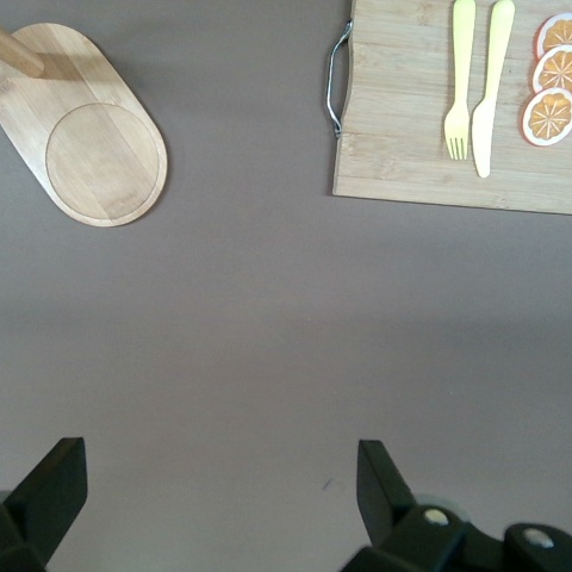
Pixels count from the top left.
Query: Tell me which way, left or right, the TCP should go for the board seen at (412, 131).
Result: Right
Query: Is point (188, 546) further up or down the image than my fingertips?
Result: Down
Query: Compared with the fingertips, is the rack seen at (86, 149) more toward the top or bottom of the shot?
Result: Top
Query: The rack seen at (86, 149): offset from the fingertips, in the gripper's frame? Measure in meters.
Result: Left 0.164 meters, up 0.183 meters, forward 0.339 meters
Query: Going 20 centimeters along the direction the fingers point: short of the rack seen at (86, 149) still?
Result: Yes
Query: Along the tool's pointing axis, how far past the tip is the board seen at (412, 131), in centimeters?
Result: 34.4 centimeters
